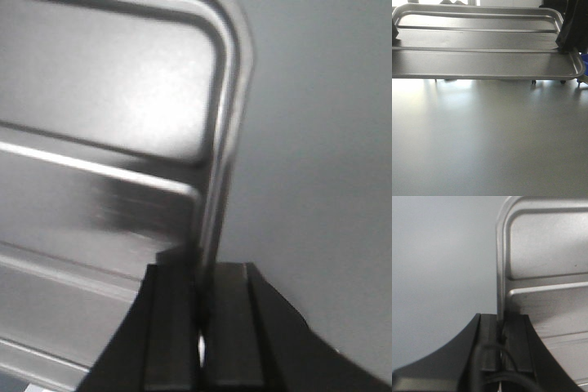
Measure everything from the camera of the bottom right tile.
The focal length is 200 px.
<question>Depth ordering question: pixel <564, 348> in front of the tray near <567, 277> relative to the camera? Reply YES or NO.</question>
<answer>NO</answer>
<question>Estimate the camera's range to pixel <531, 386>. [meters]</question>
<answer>Around 0.066 m.</answer>
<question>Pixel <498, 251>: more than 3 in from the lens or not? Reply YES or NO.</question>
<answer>YES</answer>
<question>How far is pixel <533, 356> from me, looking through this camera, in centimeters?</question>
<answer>Around 7.9 cm.</answer>
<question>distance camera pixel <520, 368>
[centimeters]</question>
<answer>About 7.3 cm.</answer>
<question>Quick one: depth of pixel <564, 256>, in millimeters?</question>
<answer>Its depth is about 103 mm.</answer>
